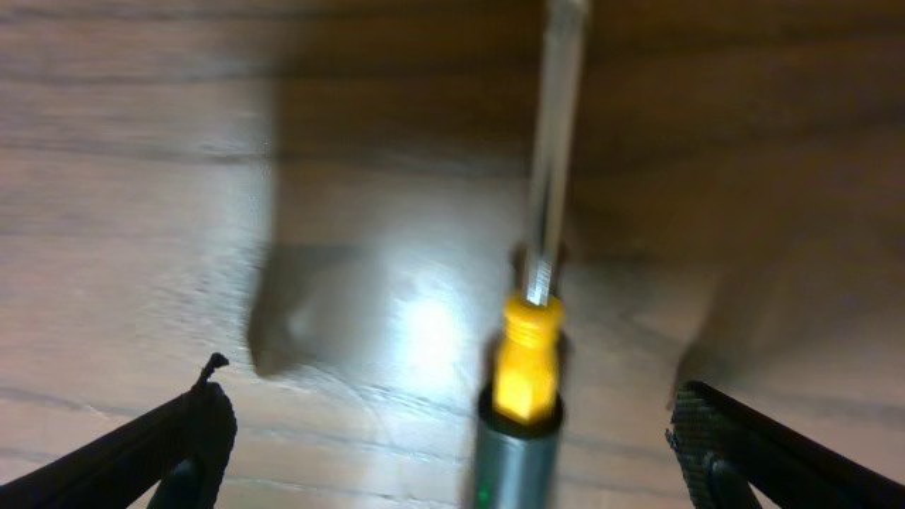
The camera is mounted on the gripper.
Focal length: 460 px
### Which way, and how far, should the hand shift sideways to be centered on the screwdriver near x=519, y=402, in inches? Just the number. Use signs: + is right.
+0.5

